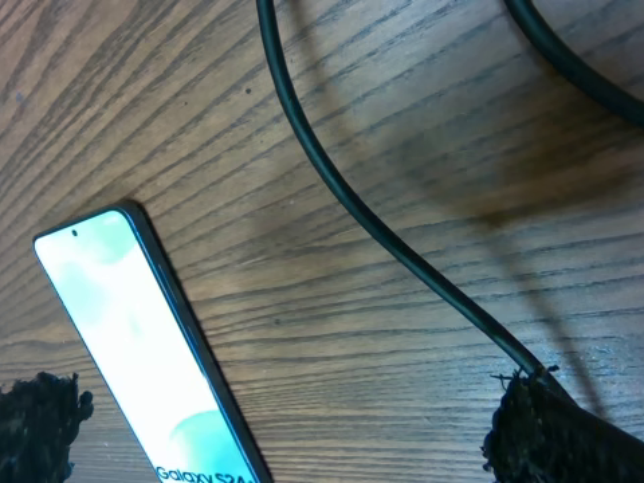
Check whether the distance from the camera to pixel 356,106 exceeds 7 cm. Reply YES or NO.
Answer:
YES.
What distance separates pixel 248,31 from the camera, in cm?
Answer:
About 13.3 cm from the camera.
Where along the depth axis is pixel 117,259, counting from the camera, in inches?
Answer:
The depth is 7.1 in.
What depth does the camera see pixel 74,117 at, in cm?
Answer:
17.1 cm, roughly.
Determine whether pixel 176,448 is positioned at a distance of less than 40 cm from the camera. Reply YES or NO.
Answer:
YES.
